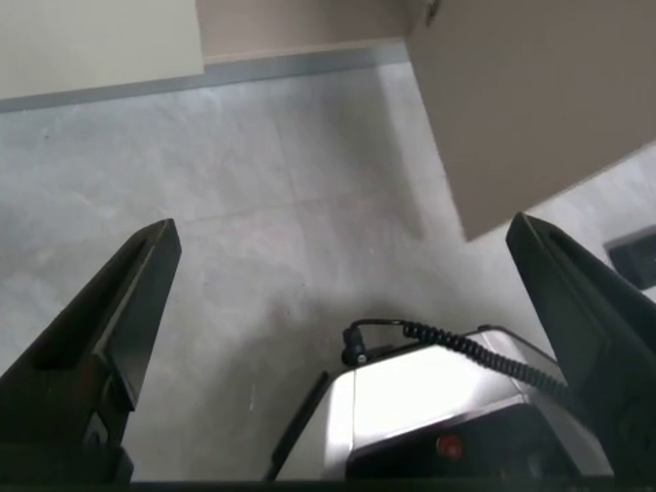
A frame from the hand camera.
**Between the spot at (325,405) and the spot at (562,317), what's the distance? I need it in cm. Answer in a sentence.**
The Euclidean distance from the spot at (325,405) to the spot at (562,317) measures 43.8 cm.

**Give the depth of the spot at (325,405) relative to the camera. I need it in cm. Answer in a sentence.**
Along the camera's viewing axis, the spot at (325,405) is 50.8 cm out.

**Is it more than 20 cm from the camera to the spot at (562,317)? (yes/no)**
no

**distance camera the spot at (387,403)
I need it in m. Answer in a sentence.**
Looking through the camera, the spot at (387,403) is about 0.519 m away.

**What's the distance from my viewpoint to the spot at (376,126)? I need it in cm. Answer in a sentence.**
Relative to the camera, the spot at (376,126) sits at a depth of 86.4 cm.

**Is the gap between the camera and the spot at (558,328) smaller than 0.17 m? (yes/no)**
yes

